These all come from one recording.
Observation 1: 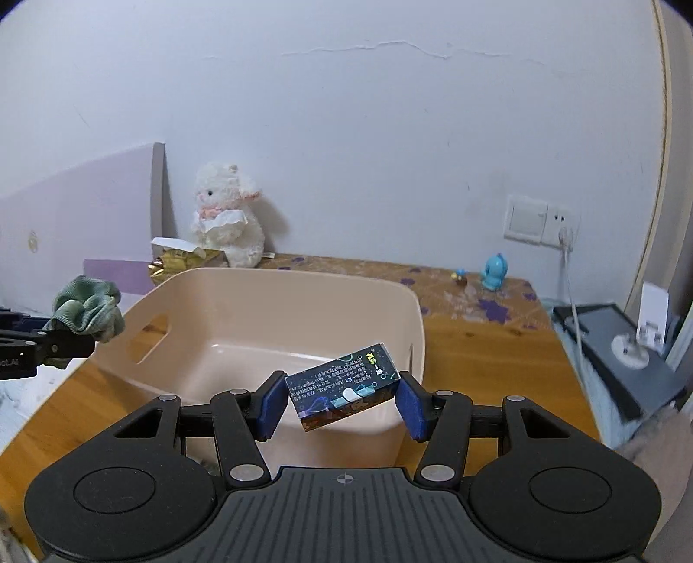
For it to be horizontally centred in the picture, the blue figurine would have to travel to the left.
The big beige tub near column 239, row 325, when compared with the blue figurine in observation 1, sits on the left.
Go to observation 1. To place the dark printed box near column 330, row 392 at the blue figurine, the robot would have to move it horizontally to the right in the image.
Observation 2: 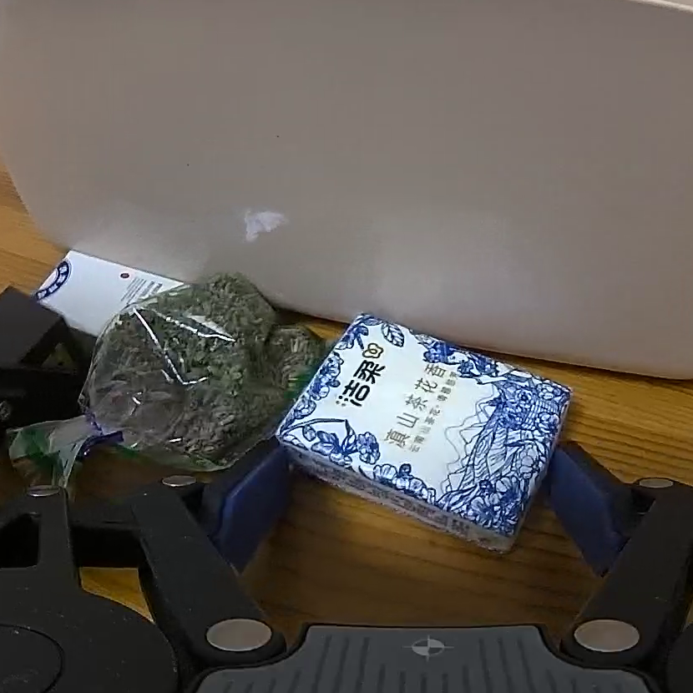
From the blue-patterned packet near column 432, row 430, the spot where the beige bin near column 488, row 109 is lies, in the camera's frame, 0.011 meters to the right, 0.067 meters up and 0.032 meters back.
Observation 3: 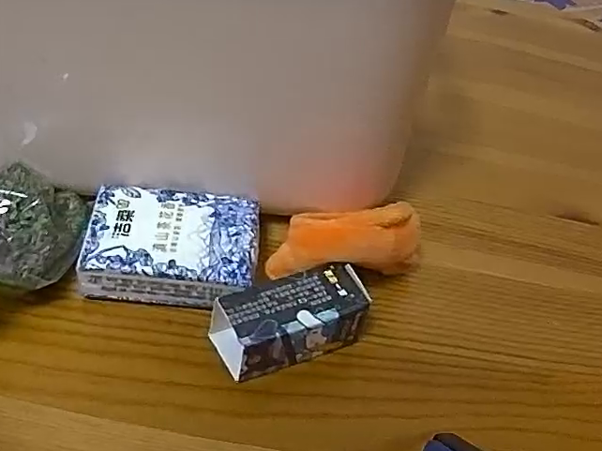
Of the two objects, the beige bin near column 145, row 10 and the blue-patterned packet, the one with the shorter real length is the blue-patterned packet.
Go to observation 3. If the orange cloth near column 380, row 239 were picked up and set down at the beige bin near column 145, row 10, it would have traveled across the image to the left.
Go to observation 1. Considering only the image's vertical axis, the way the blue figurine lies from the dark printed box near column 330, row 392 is up.
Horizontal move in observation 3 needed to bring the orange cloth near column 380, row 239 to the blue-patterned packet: left.
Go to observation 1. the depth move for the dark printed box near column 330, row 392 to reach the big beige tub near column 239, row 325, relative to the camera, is farther
